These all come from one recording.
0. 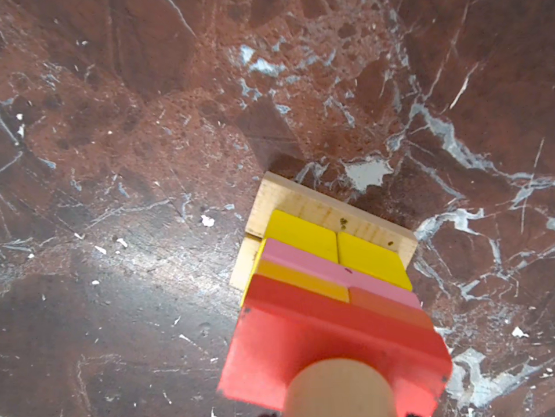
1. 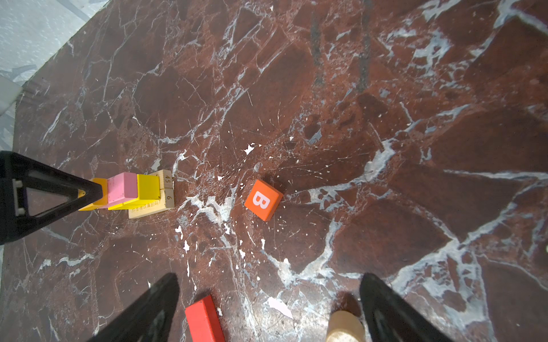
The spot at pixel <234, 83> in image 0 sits 17.3cm from the camera.
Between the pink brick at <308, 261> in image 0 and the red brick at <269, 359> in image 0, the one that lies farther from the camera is the pink brick.
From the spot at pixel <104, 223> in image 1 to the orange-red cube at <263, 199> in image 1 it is 30.1cm.
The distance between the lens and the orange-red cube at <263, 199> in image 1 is 19.7cm.
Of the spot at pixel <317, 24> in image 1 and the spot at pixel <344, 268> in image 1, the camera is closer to the spot at pixel <344, 268> in image 1.
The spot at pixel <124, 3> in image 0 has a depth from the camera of 16.9cm.
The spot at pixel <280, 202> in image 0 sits 17.2cm from the camera.
